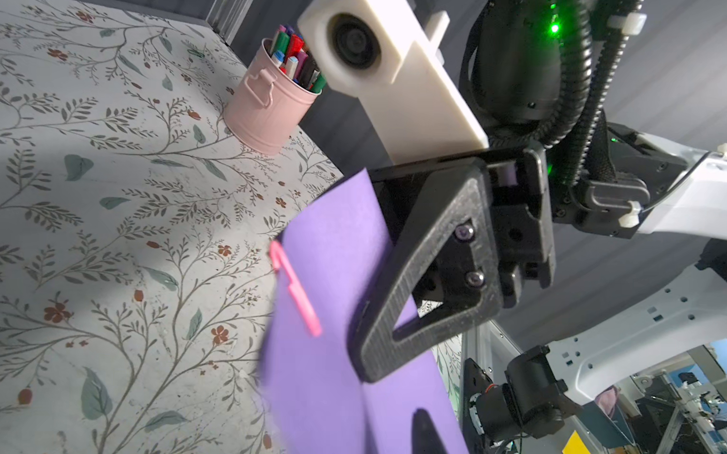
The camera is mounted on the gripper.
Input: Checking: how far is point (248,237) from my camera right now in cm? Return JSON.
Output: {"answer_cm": 38.1}
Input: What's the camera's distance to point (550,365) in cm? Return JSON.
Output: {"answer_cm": 39.9}
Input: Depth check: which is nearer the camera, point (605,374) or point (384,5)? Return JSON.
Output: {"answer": "point (384,5)"}
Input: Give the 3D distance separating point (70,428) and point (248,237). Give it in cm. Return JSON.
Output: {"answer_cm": 21.3}
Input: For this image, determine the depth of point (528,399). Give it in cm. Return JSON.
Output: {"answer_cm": 39.8}
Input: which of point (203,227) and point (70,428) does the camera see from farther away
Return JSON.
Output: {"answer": "point (203,227)"}
